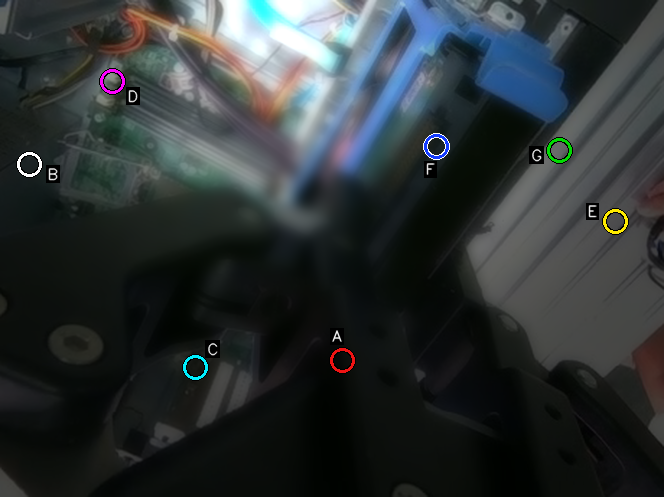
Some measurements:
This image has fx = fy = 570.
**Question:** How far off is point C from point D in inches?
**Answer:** They're about 10.1 inches apart.

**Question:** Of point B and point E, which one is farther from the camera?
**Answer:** Point E.

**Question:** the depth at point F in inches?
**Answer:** It's roughly 5.1 inches from the lens.

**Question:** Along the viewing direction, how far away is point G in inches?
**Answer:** Approximately 17.6 inches.

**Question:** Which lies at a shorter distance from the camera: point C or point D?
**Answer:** That's point D.

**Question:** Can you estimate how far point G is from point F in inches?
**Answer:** Around 14.0 inches, point to point.

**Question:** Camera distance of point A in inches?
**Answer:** 3.2 inches from the camera.

